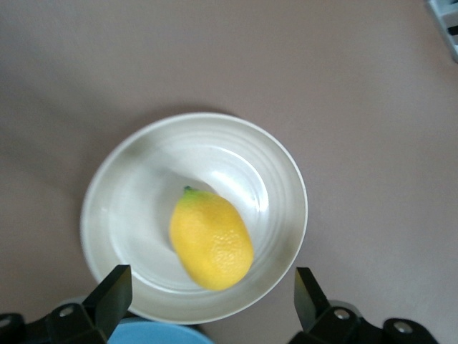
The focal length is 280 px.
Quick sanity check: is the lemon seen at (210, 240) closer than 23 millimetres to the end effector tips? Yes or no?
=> no
